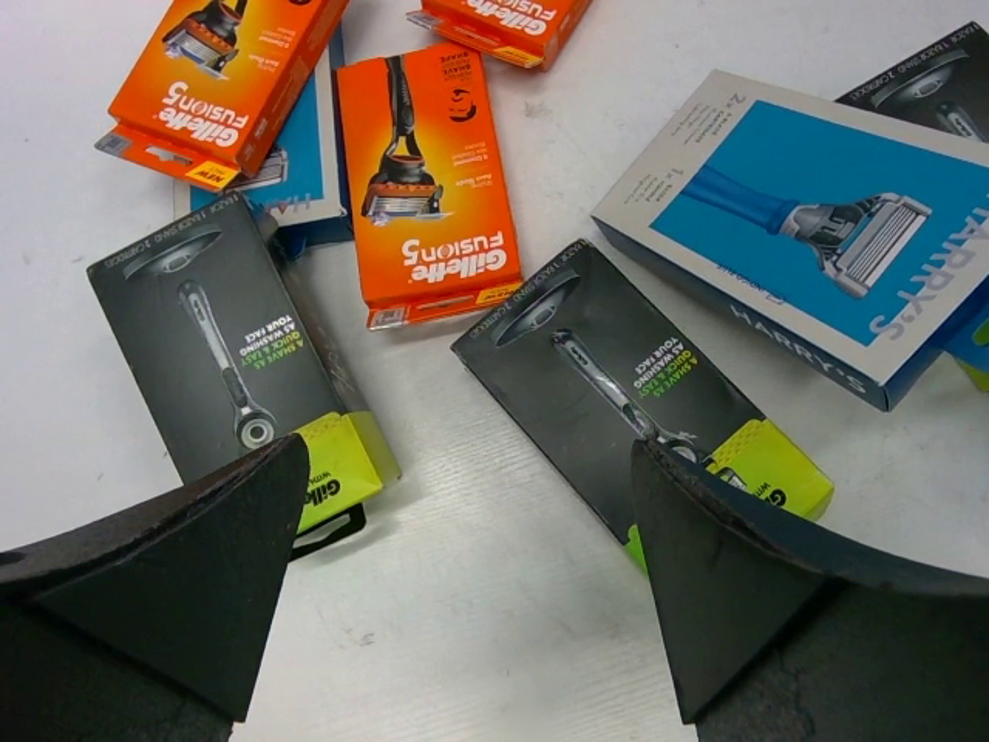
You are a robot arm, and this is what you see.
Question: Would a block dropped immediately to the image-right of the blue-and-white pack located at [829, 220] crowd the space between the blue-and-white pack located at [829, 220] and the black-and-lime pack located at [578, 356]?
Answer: no

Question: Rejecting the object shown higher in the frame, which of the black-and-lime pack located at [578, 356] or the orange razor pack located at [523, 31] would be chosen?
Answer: the black-and-lime pack

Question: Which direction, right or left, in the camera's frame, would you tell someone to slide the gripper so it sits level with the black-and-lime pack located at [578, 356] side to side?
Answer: right

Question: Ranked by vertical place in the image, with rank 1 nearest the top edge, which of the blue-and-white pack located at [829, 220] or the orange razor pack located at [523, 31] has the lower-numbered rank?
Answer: the orange razor pack

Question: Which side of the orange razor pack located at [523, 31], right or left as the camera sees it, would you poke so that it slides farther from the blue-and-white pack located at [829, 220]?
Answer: right

